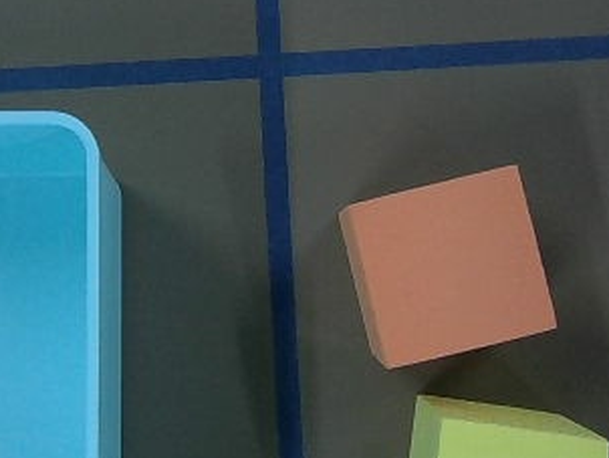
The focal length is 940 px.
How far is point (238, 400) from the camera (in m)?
0.394
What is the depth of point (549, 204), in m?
0.394
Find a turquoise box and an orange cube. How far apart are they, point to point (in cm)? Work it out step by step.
Turquoise box: pixel (99, 376), depth ≈ 30.8 cm
Orange cube: pixel (450, 265), depth ≈ 33.5 cm
Gap in the image plane ≈ 12.6 cm
Depth gap = 33.5 - 30.8 = 2.7 cm
Straight-line distance = √(gap in the image plane² + depth gap²) = √(12.6² + 2.7²) = 12.9 cm
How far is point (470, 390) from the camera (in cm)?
39.2
